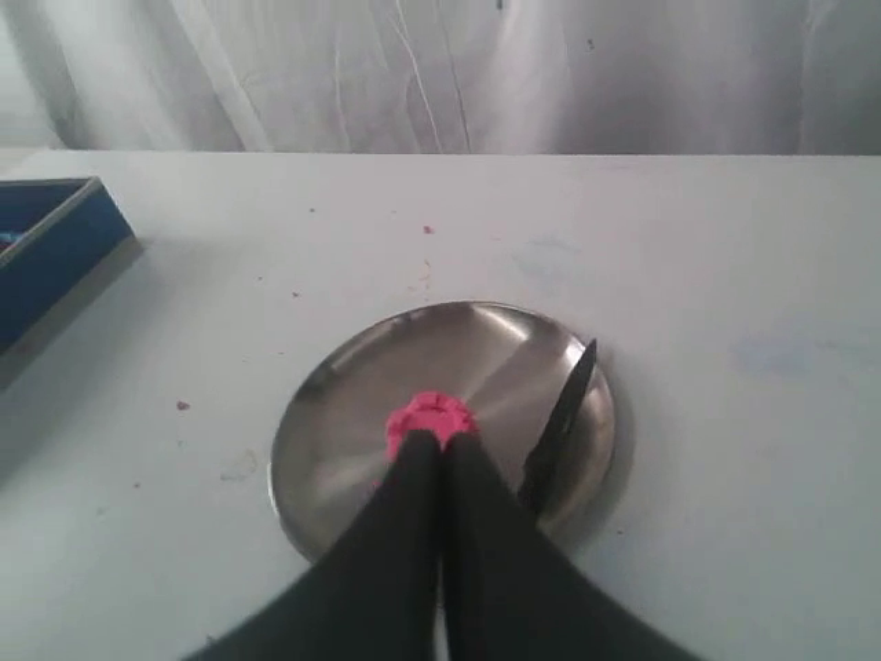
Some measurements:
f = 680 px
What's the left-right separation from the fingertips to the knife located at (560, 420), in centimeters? 9.6 cm right to line up with the knife located at (560, 420).
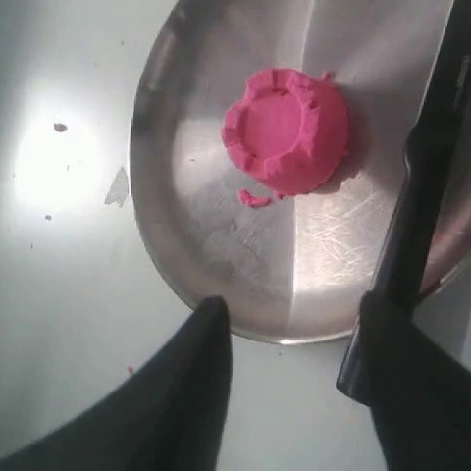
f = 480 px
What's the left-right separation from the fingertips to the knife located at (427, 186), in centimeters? 6.6 cm right to line up with the knife located at (427, 186).
